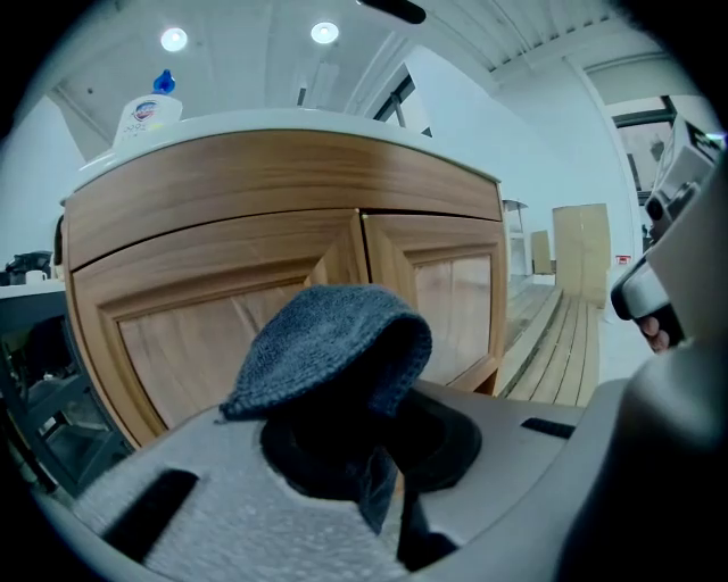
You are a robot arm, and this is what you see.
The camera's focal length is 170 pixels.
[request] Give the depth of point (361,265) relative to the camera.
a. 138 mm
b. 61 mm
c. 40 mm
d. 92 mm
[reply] a.
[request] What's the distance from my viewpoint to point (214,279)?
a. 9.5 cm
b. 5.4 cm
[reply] a.
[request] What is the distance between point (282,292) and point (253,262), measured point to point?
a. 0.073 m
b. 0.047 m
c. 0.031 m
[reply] c.
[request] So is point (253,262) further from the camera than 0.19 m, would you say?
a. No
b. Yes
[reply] a.
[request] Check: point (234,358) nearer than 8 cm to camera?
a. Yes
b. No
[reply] b.
